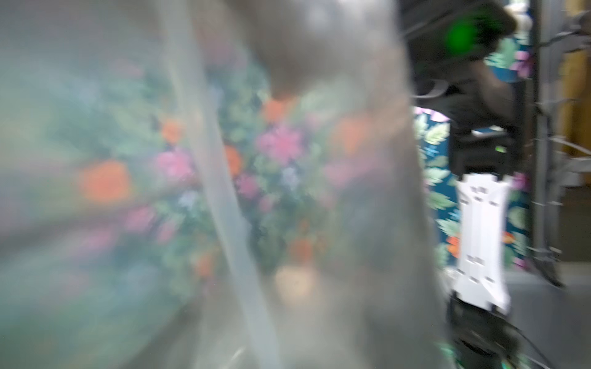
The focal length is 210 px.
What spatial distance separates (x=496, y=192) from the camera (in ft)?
0.991

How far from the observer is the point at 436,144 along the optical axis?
0.611m

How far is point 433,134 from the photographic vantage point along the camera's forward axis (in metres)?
0.609

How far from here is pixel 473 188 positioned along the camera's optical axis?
32.0cm

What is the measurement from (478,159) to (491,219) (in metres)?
0.086

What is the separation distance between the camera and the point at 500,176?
0.298 m

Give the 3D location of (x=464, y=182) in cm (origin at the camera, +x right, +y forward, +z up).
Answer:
(28.8, 32.9, 0.5)

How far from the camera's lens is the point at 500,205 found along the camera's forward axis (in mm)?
303

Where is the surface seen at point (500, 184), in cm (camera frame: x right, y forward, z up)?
(31.3, 29.9, 0.2)

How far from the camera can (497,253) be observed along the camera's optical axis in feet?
1.005

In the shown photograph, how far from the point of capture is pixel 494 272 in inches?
12.00

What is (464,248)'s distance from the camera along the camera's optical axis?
0.335 metres

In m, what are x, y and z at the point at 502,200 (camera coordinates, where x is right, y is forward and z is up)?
(0.321, 0.303, -0.019)
